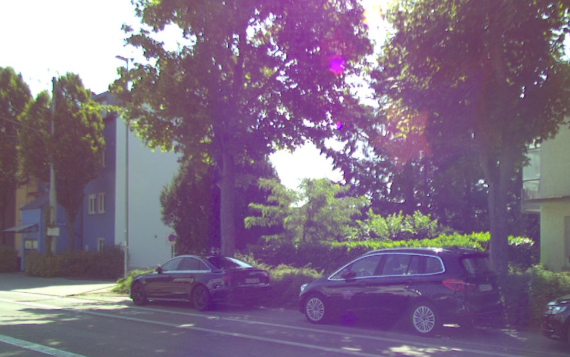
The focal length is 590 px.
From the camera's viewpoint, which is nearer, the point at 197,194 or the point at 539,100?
the point at 539,100

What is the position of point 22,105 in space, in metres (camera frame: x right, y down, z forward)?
(-17.42, -4.66, 41.79)

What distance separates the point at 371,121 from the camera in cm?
3660

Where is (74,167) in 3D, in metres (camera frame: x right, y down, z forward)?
(-11.10, -0.48, 32.59)

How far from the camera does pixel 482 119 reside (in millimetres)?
12907

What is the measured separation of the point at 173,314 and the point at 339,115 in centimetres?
830

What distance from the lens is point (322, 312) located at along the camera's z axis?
12277mm

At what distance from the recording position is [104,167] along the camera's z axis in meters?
37.2

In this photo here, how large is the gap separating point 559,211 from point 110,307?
1483 cm

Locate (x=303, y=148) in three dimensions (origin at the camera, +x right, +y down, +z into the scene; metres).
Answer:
(0.70, -1.03, 21.25)

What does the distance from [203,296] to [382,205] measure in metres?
21.6

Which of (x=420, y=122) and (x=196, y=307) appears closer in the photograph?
(x=420, y=122)

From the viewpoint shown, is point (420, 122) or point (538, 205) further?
point (538, 205)

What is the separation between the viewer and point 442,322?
33.5 ft

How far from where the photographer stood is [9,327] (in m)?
11.3

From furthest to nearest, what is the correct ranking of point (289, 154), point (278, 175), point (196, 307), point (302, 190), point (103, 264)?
point (103, 264), point (278, 175), point (302, 190), point (289, 154), point (196, 307)

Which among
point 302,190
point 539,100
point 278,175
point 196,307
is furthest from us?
point 278,175

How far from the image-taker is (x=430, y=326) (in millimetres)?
10162

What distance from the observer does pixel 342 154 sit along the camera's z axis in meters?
36.6

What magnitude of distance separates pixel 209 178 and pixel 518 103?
1635 cm

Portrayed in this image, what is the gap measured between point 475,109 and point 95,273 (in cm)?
2660

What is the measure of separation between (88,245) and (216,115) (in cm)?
2291

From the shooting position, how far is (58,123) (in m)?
33.2
